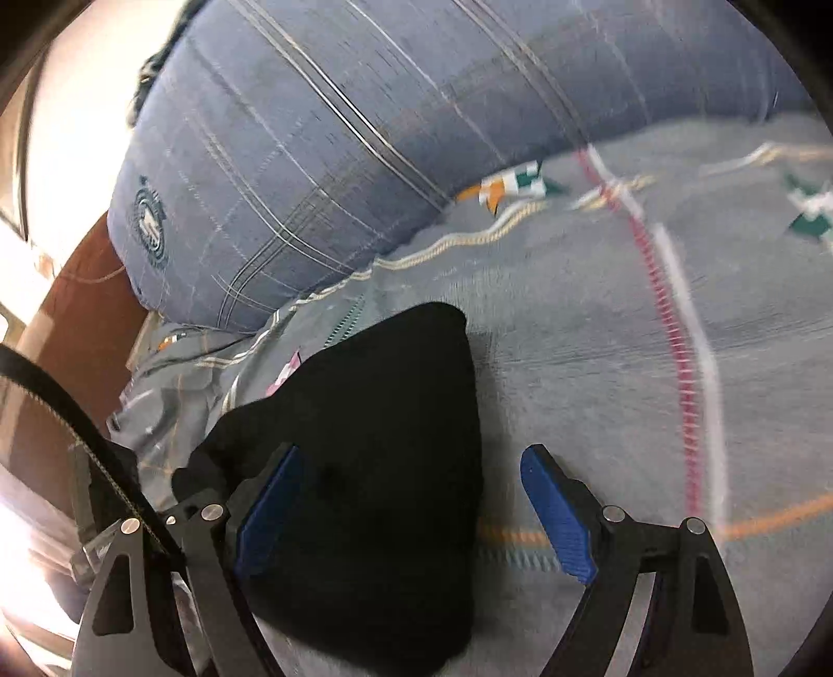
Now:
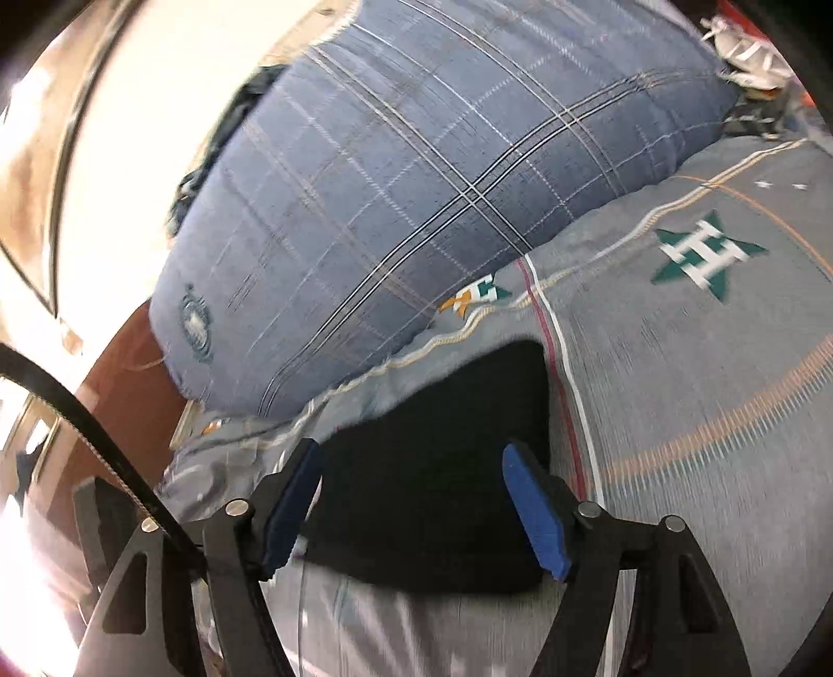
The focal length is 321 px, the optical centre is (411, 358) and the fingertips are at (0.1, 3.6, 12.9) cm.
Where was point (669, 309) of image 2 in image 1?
[821, 266]
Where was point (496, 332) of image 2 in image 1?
[552, 238]
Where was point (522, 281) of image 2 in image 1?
[586, 178]
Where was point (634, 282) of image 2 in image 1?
[766, 219]
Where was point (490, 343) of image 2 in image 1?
[541, 252]
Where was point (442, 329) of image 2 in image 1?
[458, 226]
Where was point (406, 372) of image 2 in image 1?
[400, 279]
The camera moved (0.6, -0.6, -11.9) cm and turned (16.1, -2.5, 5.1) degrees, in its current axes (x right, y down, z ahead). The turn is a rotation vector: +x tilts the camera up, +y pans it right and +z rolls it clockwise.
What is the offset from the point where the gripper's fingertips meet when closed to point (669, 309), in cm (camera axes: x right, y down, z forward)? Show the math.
In image 1: (821, 266)
Lens distortion: too large to triangulate
Estimated depth ≈ 16.5 cm
Right of the camera ≈ 17.6 cm
Down from the camera ≈ -3.4 cm
From the fingertips = (right, down, depth) − fingertips = (17.6, -3.4, 16.5) − (0.1, 3.6, 12.9) = (17.5, -7.0, 3.6) cm
Between the fingers? no
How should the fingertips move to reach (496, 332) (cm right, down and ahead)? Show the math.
In image 1: (552, 238)
Lens distortion: too large to triangulate
Estimated depth ≈ 29.6 cm
Right of the camera ≈ 8.1 cm
Down from the camera ≈ -2.5 cm
From the fingertips = (right, down, depth) − fingertips = (8.1, -2.5, 29.6) − (0.1, 3.6, 12.9) = (8.0, -6.1, 16.7) cm
Between the fingers? no
